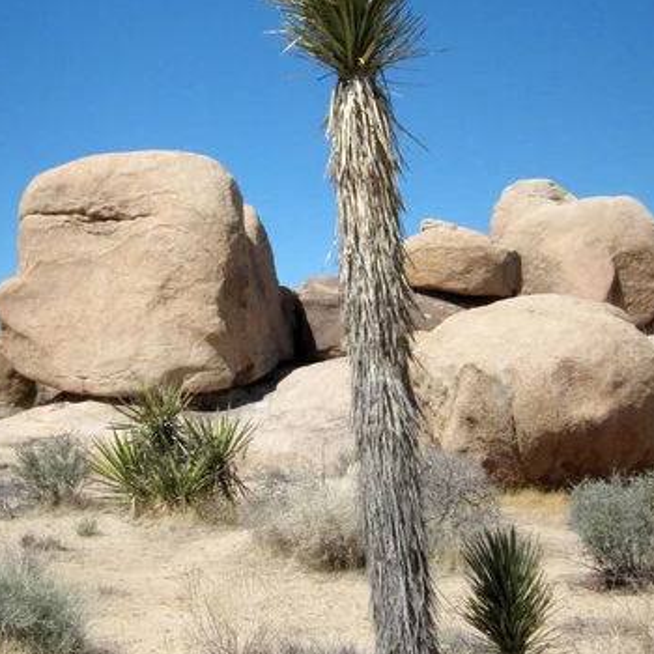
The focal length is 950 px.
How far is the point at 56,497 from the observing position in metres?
13.4

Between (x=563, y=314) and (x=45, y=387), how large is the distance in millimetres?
11161

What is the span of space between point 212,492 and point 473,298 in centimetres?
838

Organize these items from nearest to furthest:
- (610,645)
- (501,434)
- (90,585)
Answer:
(610,645), (90,585), (501,434)

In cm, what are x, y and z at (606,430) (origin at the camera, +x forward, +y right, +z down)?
(1218, 354, 131)

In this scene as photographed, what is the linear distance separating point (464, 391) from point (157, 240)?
23.9 feet

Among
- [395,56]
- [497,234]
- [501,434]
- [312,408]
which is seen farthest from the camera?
[497,234]

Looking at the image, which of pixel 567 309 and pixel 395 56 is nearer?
pixel 395 56

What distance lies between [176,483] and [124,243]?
6.45 metres

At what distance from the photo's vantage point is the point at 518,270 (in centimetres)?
2036

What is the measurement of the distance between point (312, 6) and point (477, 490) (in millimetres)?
7962

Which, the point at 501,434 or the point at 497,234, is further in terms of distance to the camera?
the point at 497,234

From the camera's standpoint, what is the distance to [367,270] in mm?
4106

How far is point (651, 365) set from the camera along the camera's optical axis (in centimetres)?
1259

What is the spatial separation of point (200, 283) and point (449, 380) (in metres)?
6.02

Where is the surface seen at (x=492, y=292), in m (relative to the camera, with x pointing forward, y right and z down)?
(19.22, 3.32, -0.70)

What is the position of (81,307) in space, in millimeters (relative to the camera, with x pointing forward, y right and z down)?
(17984, -4679, -375)

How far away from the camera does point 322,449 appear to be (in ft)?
49.3

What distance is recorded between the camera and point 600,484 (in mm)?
10511

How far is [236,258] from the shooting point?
17.6 meters

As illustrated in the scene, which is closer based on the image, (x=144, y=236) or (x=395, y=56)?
(x=395, y=56)

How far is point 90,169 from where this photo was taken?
59.9 feet

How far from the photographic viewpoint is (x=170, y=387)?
17.0 metres
